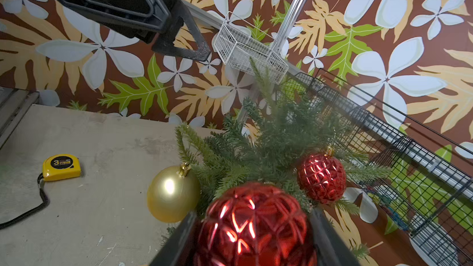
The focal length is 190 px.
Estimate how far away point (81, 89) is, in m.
0.624
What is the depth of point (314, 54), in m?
0.729
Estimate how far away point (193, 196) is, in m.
0.215
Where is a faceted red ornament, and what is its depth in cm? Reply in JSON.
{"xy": [322, 178], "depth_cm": 20.6}
